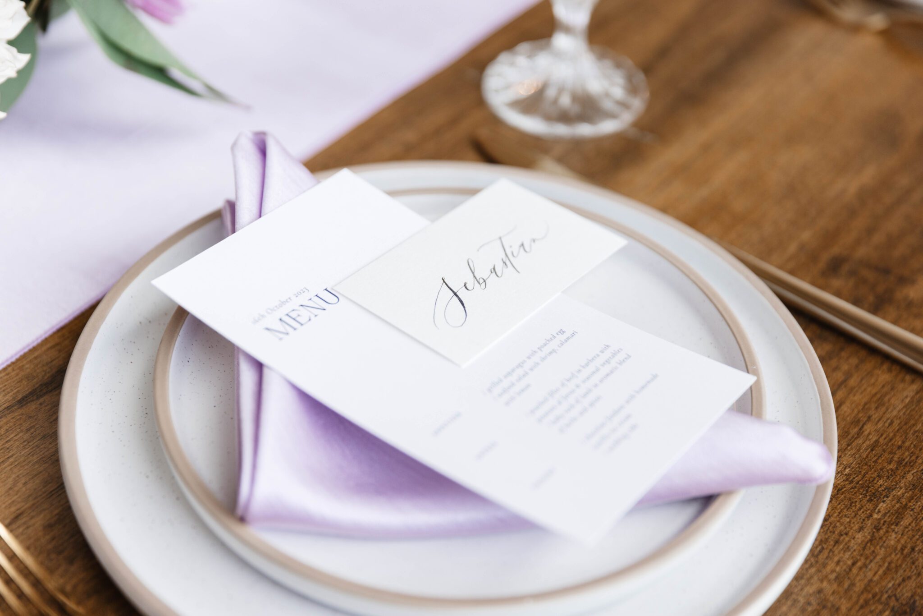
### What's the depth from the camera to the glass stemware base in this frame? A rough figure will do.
50cm

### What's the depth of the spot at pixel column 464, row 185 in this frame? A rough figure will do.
38cm

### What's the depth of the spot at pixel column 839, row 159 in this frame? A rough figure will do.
47cm

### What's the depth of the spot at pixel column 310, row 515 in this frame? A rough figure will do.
27cm

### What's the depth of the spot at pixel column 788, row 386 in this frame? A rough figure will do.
32cm

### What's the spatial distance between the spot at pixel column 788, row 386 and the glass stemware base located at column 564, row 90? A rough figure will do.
22cm

